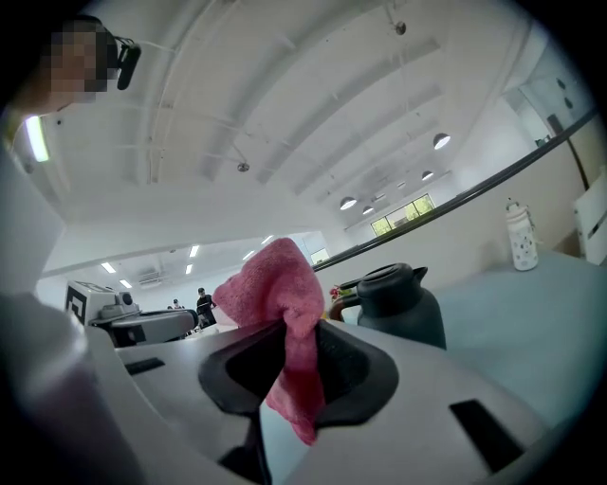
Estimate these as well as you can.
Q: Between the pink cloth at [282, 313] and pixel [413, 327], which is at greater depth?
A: Pixel [413, 327]
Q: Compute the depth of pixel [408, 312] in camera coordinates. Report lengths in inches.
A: 5.9 inches
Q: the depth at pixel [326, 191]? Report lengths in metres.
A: 5.143 metres
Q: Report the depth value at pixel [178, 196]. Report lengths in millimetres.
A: 2349 millimetres
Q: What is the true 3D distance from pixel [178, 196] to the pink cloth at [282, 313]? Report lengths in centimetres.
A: 360.6 centimetres
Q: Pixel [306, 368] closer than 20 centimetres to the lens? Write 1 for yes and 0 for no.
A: 1
